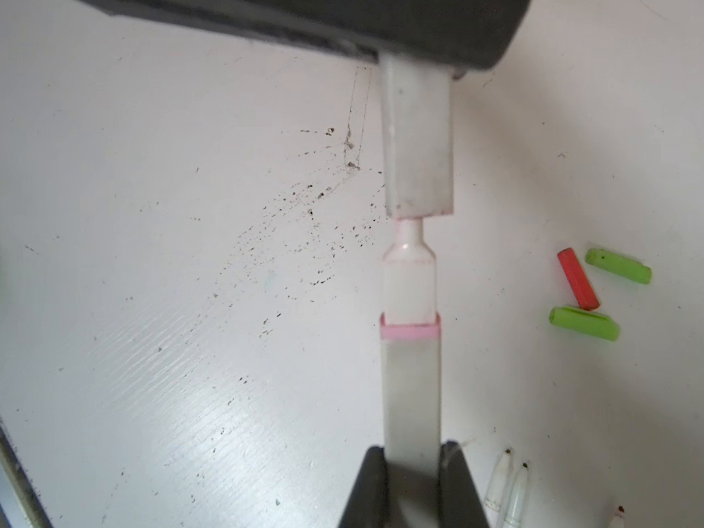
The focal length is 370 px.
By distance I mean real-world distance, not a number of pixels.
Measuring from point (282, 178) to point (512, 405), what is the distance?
213 mm

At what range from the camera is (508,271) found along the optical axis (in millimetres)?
247

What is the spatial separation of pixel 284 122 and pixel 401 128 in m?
0.244

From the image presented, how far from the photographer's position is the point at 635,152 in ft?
0.863

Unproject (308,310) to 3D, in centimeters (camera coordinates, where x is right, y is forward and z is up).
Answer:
(-2.6, 25.2, -2.8)

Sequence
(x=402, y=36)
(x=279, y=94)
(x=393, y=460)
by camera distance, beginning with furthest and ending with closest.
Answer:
1. (x=279, y=94)
2. (x=393, y=460)
3. (x=402, y=36)

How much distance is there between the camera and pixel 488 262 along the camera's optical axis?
249mm

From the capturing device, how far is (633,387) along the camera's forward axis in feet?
0.721

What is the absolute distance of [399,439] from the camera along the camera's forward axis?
0.083m

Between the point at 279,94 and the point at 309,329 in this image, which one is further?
the point at 279,94

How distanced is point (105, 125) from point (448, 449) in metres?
0.324

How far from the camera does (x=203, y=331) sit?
0.254m

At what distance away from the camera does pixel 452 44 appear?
6.1cm

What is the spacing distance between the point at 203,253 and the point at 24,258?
0.115 metres

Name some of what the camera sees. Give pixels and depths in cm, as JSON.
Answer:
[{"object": "pen", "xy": [411, 381], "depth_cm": 8.0}, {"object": "pale cap", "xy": [419, 151], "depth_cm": 6.8}]

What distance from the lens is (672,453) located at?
0.208 meters

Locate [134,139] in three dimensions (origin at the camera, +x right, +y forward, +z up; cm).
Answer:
(-15.6, 29.7, 8.6)

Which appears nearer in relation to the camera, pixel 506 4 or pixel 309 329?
pixel 506 4
